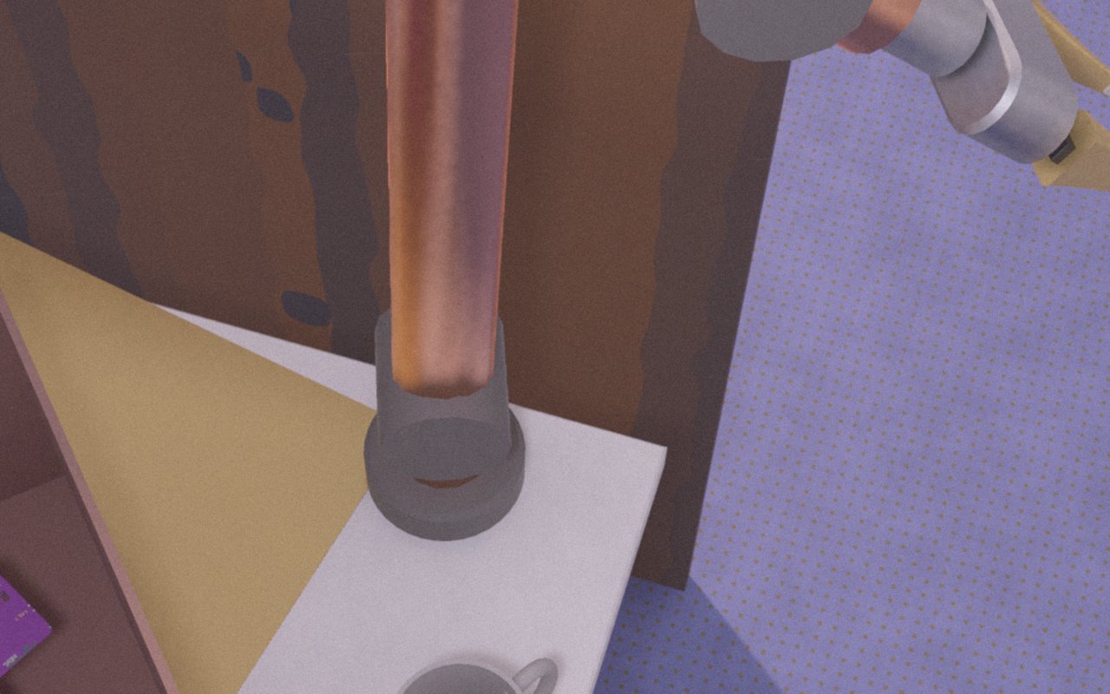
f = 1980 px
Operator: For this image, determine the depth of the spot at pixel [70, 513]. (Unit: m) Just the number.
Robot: 1.26
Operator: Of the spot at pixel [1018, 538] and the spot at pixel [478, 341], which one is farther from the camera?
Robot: spot at pixel [1018, 538]
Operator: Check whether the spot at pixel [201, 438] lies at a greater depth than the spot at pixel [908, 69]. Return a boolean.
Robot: false
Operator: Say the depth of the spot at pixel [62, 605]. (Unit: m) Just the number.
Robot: 1.22
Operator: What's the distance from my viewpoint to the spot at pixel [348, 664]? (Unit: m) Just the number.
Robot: 1.21
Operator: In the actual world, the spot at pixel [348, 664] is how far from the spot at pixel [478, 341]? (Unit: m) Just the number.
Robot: 0.24
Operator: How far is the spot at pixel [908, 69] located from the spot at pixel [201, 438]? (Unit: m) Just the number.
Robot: 1.32
